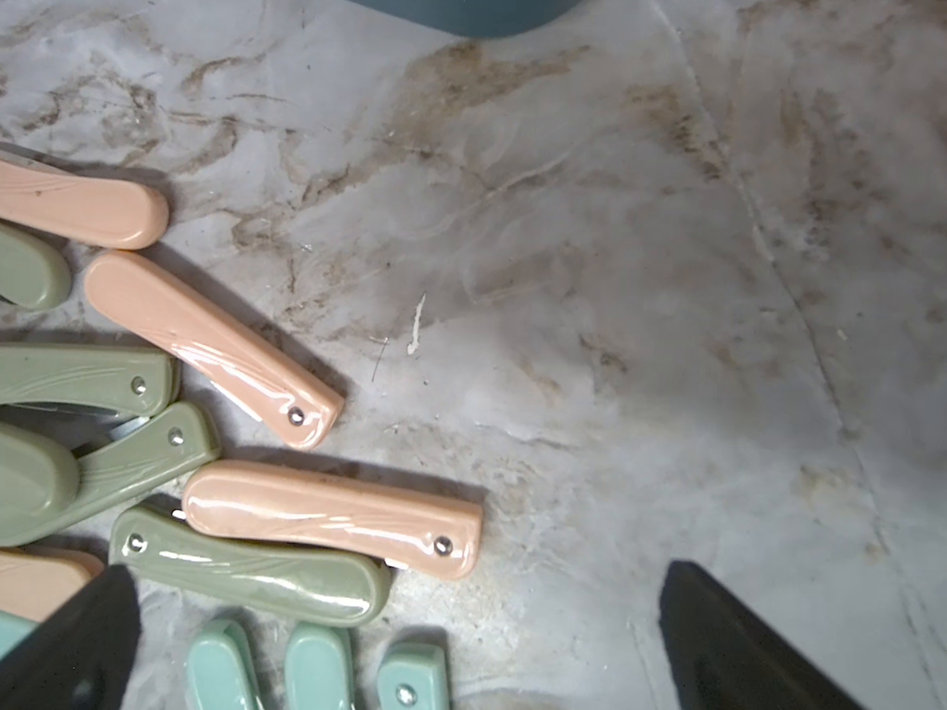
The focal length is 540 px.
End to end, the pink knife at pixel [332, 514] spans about 96 mm.
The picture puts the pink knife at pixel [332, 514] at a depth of 168 mm.
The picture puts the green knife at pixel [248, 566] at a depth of 174 mm.
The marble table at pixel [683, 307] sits 157 mm from the camera.
